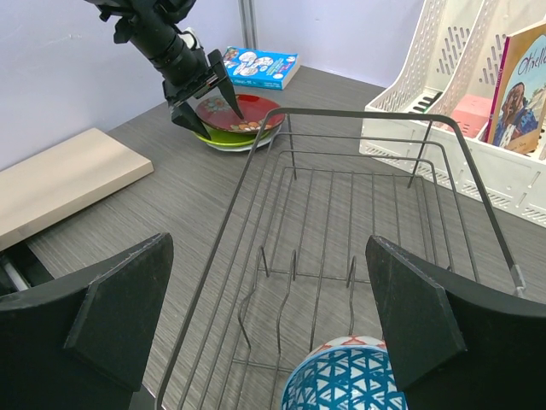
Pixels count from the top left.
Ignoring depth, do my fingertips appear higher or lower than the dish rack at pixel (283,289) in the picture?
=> Higher.
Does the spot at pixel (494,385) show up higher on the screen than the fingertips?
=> No.
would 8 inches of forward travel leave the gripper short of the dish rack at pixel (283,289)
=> No.
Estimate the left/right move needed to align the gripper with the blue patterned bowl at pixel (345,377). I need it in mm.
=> 64 to the right
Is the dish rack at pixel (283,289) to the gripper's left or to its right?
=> right
